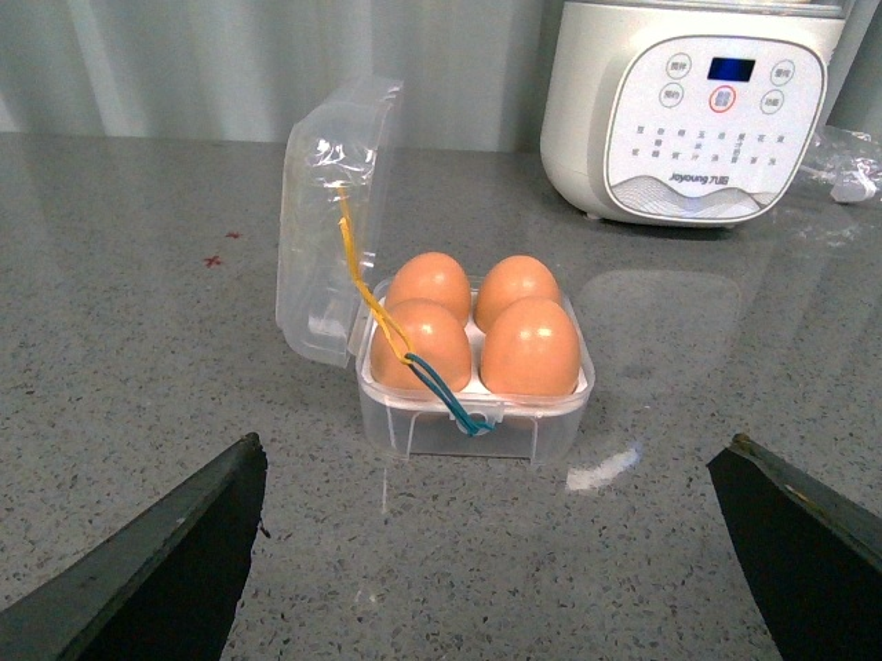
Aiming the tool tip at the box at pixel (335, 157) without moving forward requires 0.041 m left and 0.033 m up.
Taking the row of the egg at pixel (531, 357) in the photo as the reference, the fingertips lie below it.
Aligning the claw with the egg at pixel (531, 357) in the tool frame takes 0.027 m right and 0.046 m down.
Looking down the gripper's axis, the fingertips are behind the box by 0.096 m.
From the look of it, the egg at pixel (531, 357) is 0.219 m from the camera.
